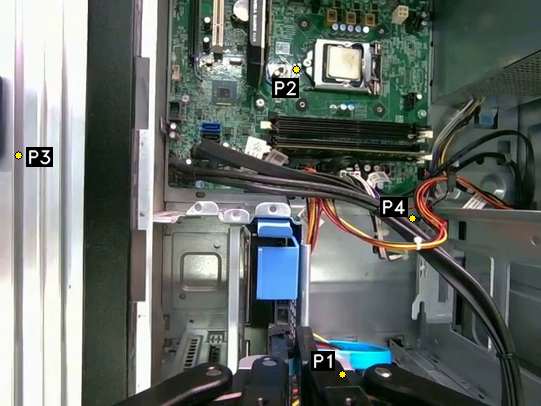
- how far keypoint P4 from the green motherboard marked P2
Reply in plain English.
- Taking depth into account, keypoint P4 and the green motherboard marked P2 are 7.1 in apart.
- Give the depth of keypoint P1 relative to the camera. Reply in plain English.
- Keypoint P1 appears at a camera distance of 3.9 in.
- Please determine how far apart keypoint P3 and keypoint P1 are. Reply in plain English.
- Keypoint P3 and keypoint P1 are 13.0 in apart.
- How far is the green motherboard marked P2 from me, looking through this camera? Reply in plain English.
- Along the camera's viewing axis, the green motherboard marked P2 is 12.0 in out.
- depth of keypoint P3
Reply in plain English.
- Keypoint P3 has a depth from the camera of 11.6 in.
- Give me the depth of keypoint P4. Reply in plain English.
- Keypoint P4 appears at a camera distance of 12.8 in.
